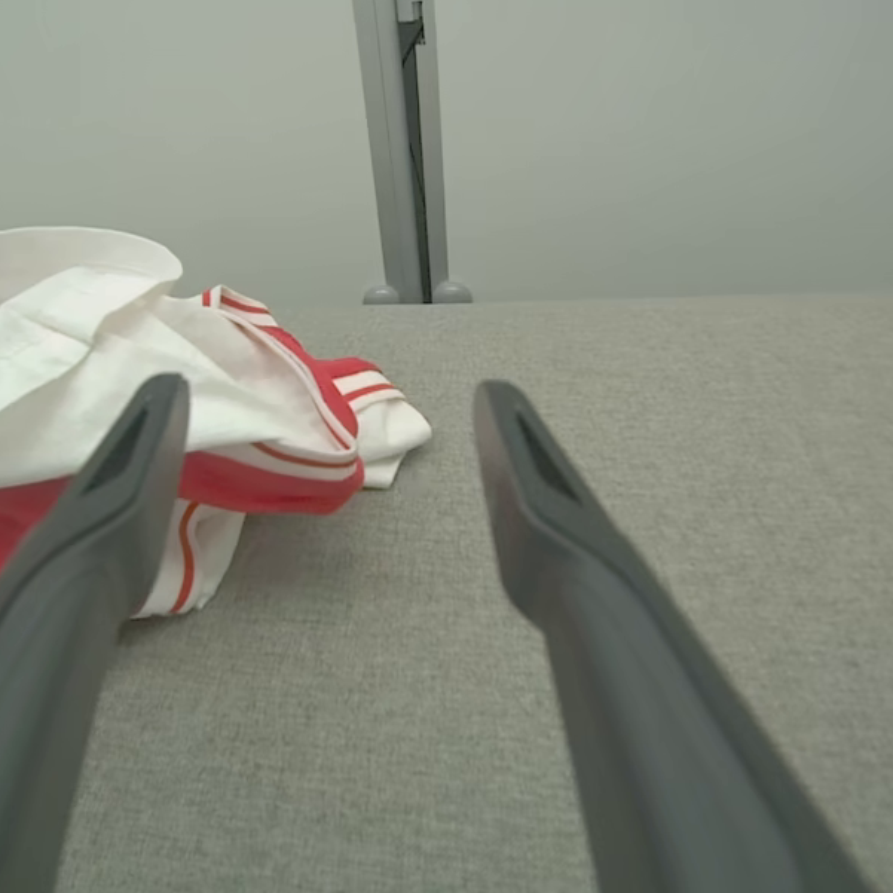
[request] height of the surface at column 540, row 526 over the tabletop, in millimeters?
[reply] 126 mm
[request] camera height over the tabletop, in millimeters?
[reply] 184 mm
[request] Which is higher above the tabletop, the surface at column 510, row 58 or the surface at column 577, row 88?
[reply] The surface at column 510, row 58
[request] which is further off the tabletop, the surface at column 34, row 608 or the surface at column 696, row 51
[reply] The surface at column 34, row 608
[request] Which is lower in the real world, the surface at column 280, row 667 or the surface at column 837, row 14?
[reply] The surface at column 280, row 667
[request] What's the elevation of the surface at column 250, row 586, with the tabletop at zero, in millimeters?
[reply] 0 mm
